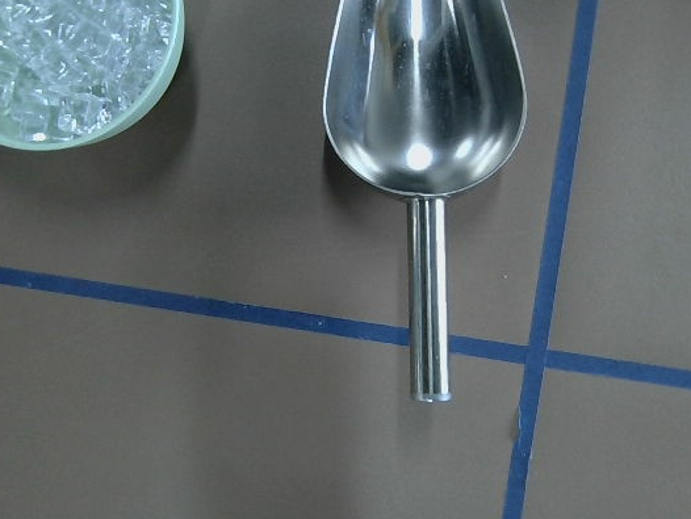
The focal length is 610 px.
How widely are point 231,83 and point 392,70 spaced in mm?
92

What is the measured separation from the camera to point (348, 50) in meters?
0.306

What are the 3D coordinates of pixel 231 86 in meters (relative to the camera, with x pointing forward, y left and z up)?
(0.336, 0.064, 0.097)

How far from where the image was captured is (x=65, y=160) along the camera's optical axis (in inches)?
13.56

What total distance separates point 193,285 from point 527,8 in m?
0.238

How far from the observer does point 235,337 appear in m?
0.341

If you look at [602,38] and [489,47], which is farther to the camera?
[602,38]

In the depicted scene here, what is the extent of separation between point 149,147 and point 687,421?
329 mm

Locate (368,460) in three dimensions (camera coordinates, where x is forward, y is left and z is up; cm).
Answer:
(33.9, -1.3, -11.0)

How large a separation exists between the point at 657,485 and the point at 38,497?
1.125 feet

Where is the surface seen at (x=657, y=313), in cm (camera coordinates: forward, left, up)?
(32.5, -16.6, -2.9)

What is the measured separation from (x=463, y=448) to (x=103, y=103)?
261 millimetres

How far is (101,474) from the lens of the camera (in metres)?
0.349

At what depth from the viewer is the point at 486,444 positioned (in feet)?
1.095

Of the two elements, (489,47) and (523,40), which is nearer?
(489,47)

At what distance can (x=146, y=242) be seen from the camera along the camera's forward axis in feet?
1.125

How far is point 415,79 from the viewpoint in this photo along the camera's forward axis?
12.06 inches

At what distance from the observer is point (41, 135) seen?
0.998 ft

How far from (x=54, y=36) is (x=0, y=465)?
0.243 metres

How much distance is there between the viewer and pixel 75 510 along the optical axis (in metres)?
0.350

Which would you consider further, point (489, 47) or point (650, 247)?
point (650, 247)
